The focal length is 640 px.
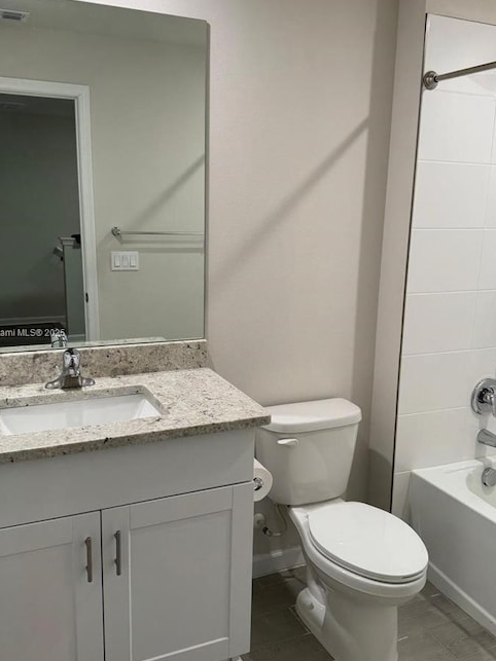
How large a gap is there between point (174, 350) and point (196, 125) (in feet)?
2.46

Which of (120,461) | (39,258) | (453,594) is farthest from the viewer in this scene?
(453,594)

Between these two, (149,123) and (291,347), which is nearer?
(149,123)

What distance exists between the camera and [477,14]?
2.31 m

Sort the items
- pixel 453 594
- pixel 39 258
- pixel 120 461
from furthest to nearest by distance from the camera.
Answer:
pixel 453 594
pixel 39 258
pixel 120 461

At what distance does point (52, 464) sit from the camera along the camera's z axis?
156cm

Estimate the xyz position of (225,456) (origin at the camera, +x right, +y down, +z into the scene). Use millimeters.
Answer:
(-61, 349, 1772)

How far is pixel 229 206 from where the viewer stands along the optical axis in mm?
2222

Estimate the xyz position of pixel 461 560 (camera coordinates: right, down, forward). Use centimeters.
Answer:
(80, 86, 239)

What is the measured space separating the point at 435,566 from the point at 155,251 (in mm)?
1636

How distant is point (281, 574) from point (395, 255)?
53.0 inches

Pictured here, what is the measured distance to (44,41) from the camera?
187 cm

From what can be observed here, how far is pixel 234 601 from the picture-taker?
189 centimetres

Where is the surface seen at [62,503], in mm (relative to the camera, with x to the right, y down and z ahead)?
(-458, 427, 1597)

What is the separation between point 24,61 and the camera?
1.86 meters

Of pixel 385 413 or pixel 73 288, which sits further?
pixel 385 413

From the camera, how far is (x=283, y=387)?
2454 mm

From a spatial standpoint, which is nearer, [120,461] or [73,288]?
[120,461]

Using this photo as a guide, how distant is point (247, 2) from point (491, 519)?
194 centimetres

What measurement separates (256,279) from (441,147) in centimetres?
84

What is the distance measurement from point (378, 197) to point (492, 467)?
4.03 ft

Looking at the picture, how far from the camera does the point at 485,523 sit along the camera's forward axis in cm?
226

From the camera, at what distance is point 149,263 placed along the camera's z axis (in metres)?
2.12
